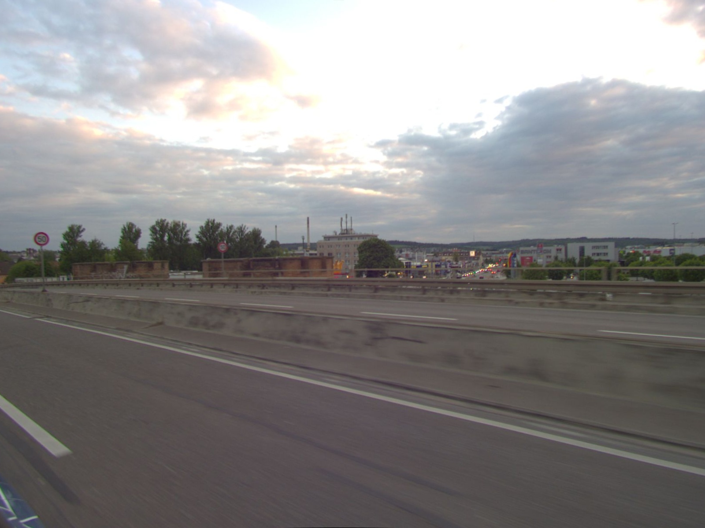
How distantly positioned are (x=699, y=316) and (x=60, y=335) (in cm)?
1539

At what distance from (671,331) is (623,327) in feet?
2.67

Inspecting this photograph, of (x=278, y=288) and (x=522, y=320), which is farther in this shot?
(x=278, y=288)

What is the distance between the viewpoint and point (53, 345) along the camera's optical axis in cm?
907

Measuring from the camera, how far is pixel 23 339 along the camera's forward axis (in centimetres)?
988

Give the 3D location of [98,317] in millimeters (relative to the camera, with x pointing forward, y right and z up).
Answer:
(13573, -7971, -1626)

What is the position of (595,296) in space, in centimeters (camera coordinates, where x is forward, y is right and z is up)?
(1314, 716, -94)

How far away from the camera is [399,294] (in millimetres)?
17617

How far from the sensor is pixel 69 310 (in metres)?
15.5

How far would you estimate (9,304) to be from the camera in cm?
2116

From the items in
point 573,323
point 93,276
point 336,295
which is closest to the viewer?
point 573,323

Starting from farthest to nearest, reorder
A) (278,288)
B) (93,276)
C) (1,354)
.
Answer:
(93,276) > (278,288) > (1,354)

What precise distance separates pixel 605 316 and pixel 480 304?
13.8ft

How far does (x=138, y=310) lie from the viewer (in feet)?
39.1

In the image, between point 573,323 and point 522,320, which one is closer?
point 573,323

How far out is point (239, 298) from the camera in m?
20.9

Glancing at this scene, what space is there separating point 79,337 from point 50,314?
7233 millimetres

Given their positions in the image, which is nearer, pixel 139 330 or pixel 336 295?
pixel 139 330

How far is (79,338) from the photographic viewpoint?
32.3 feet

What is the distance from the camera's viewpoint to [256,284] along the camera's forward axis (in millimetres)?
23471

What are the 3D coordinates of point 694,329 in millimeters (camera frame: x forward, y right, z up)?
(8692, 6617, -1244)

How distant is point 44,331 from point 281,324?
7691 millimetres

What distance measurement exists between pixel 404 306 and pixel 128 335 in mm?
8459
